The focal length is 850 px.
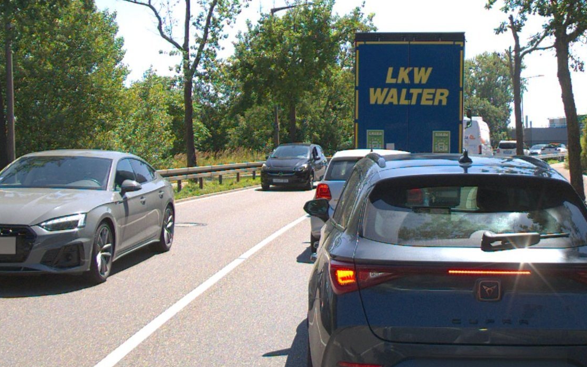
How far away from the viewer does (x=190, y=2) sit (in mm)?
28208

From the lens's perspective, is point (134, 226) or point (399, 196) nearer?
point (399, 196)

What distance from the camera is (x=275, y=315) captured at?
7754 mm

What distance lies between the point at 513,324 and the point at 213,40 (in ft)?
83.0

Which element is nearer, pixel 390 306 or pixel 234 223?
pixel 390 306

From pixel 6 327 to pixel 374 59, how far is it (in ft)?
45.9

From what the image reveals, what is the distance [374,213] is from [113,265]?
6221 mm

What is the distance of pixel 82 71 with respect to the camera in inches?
1142

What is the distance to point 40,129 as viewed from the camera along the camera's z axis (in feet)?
98.9

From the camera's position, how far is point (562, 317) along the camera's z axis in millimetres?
3818

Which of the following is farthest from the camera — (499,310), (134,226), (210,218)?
(210,218)

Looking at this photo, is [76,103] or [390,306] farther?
[76,103]

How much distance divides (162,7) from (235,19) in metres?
2.65

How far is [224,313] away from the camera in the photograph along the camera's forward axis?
7860 mm

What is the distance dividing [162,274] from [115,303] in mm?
1797

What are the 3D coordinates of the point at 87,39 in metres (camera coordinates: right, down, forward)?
(-7.00, -4.66, 29.28)

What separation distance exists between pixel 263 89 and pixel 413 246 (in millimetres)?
37183

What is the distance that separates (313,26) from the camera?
128 ft

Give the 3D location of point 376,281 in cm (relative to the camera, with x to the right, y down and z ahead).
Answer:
(39, 43, 400)

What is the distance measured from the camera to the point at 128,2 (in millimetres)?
26508

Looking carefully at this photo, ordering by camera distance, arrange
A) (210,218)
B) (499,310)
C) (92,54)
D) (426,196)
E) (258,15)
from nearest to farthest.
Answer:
(499,310)
(426,196)
(210,218)
(92,54)
(258,15)

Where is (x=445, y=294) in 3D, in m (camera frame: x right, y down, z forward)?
(0.70, 0.49, 3.92)

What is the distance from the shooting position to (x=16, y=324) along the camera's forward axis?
737 centimetres
